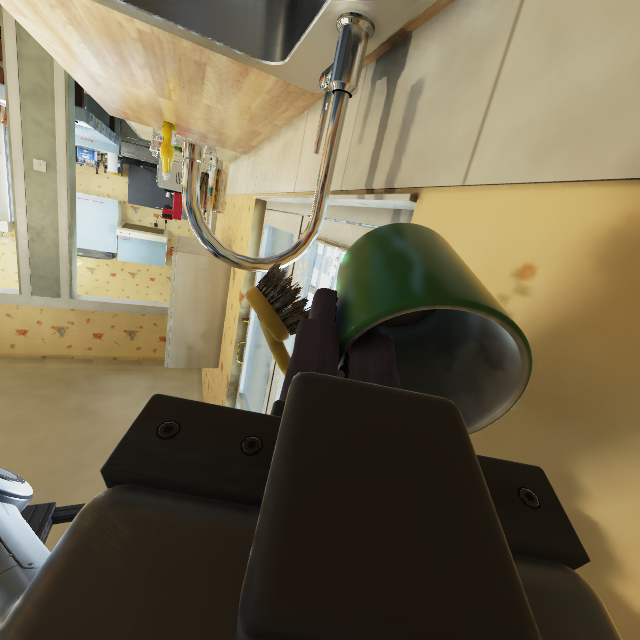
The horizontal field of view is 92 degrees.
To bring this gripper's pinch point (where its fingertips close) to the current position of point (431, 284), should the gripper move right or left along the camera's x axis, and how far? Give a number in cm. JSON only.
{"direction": "right", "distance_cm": 2.9}

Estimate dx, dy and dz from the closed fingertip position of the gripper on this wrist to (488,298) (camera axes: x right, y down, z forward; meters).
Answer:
(0.050, -0.005, -0.046)

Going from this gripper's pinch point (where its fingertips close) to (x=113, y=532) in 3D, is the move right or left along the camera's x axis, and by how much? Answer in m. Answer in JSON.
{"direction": "left", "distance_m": 0.044}

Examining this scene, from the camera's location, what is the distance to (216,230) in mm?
2979

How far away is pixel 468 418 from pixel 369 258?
0.287 feet

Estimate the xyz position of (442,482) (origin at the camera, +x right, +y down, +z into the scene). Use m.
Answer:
(0.017, 0.022, 0.043)

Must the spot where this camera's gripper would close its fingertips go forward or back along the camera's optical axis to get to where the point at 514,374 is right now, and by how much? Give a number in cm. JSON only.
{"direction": "back", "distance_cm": 3.3}

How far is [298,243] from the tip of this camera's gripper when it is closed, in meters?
0.36

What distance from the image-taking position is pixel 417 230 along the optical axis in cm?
16.7

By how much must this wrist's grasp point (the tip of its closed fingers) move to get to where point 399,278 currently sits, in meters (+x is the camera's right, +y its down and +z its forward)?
(0.020, -0.014, -0.037)

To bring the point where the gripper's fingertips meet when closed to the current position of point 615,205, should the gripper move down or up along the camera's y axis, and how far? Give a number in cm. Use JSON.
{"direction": "up", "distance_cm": 7.4}

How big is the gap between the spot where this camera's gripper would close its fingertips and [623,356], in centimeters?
18.9

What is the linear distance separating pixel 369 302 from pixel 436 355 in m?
0.09

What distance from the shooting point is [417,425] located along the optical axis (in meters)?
0.05

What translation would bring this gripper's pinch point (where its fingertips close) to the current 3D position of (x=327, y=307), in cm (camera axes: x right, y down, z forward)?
(-0.8, -0.3, -2.4)

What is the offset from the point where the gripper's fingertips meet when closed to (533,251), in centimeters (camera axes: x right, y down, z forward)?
(16.4, -5.4, 9.7)

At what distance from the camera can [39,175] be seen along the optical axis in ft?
8.10

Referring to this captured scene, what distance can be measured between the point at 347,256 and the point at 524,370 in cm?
10.5

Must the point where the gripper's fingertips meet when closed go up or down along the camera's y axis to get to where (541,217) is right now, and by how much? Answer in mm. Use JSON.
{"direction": "up", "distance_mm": 81}

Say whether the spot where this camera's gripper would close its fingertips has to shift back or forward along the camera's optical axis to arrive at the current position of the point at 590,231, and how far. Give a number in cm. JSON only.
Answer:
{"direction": "forward", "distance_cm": 6.2}
